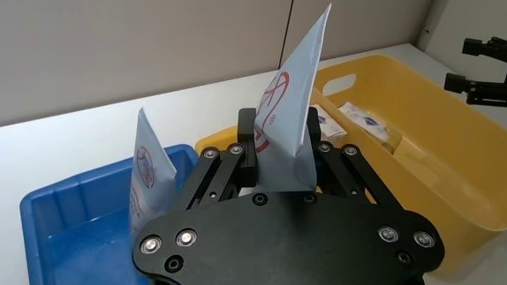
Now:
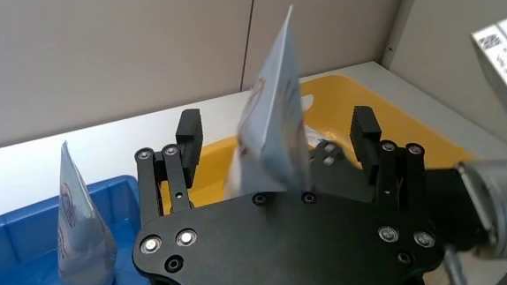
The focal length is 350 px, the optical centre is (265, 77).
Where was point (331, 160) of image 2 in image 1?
moved
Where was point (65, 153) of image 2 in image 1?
[143, 118]
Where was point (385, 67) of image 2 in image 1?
[420, 49]
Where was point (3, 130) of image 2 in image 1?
[62, 98]
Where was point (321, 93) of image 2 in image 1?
[364, 72]
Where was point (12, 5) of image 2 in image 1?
out of view
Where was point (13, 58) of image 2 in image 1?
[74, 30]
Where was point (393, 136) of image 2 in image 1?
[436, 117]
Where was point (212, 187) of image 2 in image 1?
hidden
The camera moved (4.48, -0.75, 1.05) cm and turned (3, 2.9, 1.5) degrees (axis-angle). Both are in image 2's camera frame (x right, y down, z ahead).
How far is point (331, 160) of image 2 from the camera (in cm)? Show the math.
In image 1: it moved, so can't triangulate
Estimated depth: about 21.7 cm
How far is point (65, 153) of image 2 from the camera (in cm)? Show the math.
In image 1: (143, 118)
Lens distortion: small
Corrected for the turn = (143, 118) rotated by (-3, -2.9, -1.5) degrees = (123, 141)
Shift in x = 123 - 65 = 58 px
Pixels from centre = 123 - 265 = -142 px
Depth = (focal length * move right - pixels from centre * move ahead) / shift = (350 * 4.48 - (-142) * 1.05) / 58 = (1568 - (-149.1)) / 58 = 1717.1 / 58 = 29.6 cm
